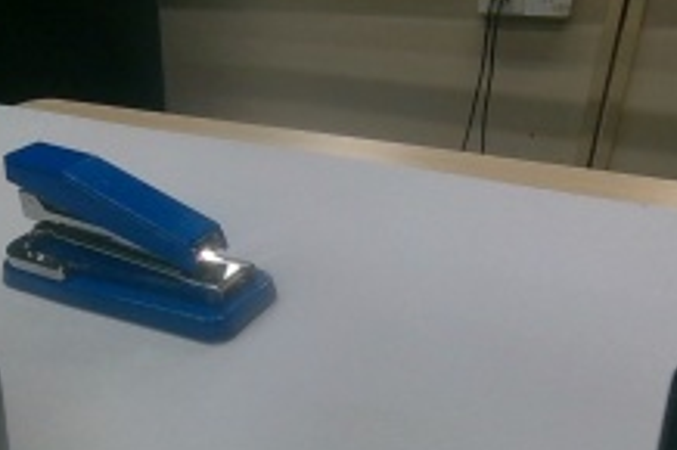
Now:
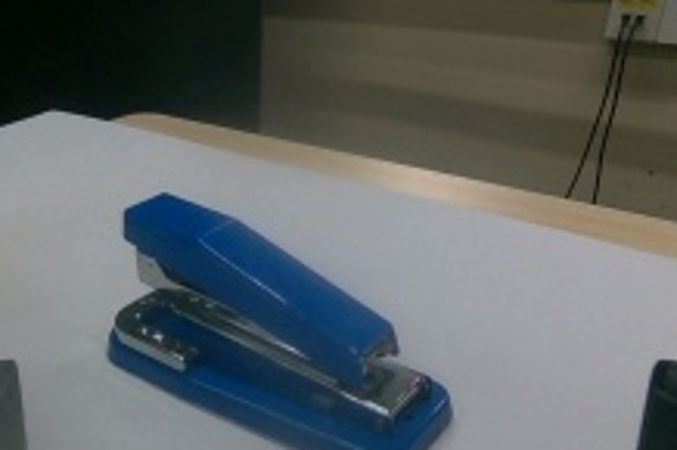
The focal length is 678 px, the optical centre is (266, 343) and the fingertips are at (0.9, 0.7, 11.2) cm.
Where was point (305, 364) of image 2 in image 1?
[158, 262]
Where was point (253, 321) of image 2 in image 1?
[112, 232]
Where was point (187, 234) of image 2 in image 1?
[57, 170]
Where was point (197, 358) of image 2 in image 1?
[73, 269]
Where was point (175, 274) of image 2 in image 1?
[51, 205]
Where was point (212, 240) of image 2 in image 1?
[77, 173]
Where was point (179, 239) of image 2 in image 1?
[50, 174]
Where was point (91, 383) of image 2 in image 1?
out of view
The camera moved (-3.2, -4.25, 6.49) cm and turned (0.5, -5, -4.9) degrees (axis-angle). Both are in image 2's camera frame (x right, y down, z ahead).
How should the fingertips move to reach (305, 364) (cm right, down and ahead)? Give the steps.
Same point in image 1: (158, 262)
Lens distortion: small
Without the rotation = (158, 262) rotated by (-0.5, 5, 4.9) degrees = (225, 262)
Disparity in y = 262 - 364 = -102 px
Pixels from centre = 262 - 343 = -81 px
Depth = (focal length × move down - pixels from centre × move ahead) / disparity = (678 × (-4.25) - (-81) × 6.49) / (-102) = (-2881.5 - (-525.69)) / (-102) = -2355.81 / (-102) = 23.1 cm
Right of the camera = (x - centre x) × depth / focal length = (305 - 266) × 23.1 / 678 = 1.3 cm
Down from the camera = (y - centre y) × depth / focal length = (364 - 343) × 23.1 / 678 = 0.7 cm
From the fingertips = (right, down, depth) - fingertips = (1.3, 0.7, 23.1) - (0.9, 0.7, 11.2) = (0.4, 0.0, 11.9) cm
Between the fingers? no
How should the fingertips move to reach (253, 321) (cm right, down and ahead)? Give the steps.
Same point in image 1: (112, 232)
Lens distortion: small
Without the rotation = (112, 232) rotated by (-0.5, 5, 4.9) degrees = (183, 230)
Disparity in y = 230 - 321 = -91 px
Pixels from centre = 230 - 343 = -113 px
Depth = (focal length × move down - pixels from centre × move ahead) / disparity = (678 × (-4.25) - (-113) × 6.49) / (-91) = (-2881.5 - (-733.37)) / (-91) = -2148.13 / (-91) = 23.6 cm
Right of the camera = (x - centre x) × depth / focal length = (253 - 266) × 23.6 / 678 = -0.5 cm
Down from the camera = (y - centre y) × depth / focal length = (321 - 343) × 23.6 / 678 = -0.8 cm
From the fingertips = (right, down, depth) - fingertips = (-0.5, -0.8, 23.6) - (0.9, 0.7, 11.2) = (-1.4, -1.5, 12.4) cm
Between the fingers? no
